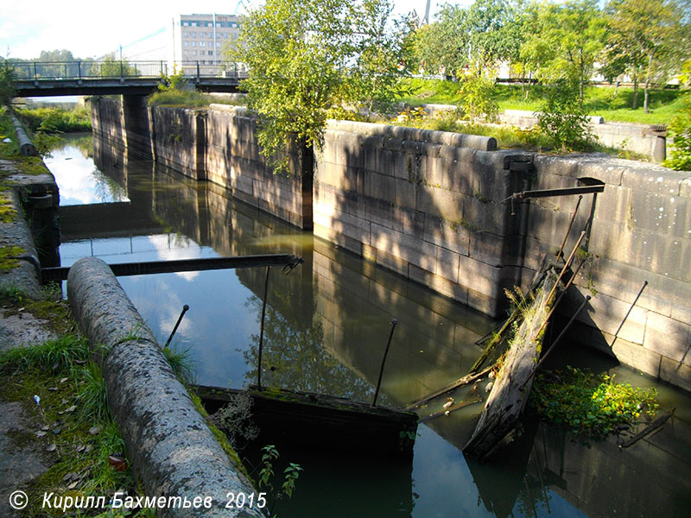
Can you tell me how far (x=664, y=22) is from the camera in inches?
878

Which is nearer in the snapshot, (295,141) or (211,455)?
(211,455)

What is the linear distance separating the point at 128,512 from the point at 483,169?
8.39m

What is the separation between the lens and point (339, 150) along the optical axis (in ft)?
46.4

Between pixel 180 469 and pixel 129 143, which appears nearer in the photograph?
pixel 180 469

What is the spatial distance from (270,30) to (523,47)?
54.4 feet

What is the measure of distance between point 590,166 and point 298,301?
5.42 metres

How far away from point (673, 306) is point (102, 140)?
4035 cm

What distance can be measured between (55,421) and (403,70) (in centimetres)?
1410

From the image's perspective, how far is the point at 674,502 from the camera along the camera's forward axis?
566 cm

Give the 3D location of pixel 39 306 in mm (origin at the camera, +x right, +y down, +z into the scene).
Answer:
(-2383, 366, 4844)

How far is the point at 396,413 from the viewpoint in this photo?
230 inches

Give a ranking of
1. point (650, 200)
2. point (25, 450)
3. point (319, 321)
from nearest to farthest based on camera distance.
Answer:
point (25, 450), point (650, 200), point (319, 321)

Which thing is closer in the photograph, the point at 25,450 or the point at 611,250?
the point at 25,450

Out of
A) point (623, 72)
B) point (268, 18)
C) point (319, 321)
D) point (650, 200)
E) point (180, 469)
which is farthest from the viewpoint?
point (623, 72)

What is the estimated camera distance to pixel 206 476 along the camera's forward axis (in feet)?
8.19

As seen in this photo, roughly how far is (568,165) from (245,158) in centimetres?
1245

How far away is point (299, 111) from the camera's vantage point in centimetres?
1515

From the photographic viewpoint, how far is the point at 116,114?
3806 cm

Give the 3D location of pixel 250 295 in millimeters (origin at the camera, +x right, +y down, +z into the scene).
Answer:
(-1754, 675, 11438)

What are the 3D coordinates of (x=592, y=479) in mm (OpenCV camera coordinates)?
(2392, 2133, 6016)

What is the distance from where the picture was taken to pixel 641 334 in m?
7.84

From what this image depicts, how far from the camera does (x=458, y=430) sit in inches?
269
